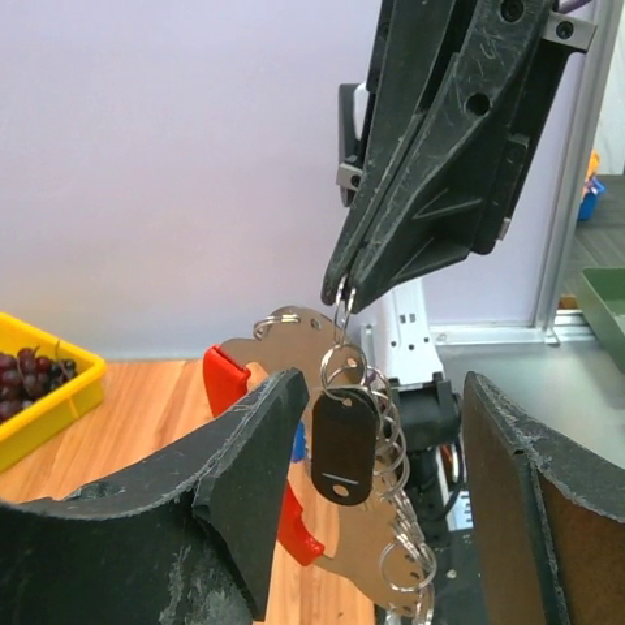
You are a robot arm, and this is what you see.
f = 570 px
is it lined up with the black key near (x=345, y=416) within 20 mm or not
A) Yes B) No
B
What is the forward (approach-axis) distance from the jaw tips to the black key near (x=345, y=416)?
0.8 cm.
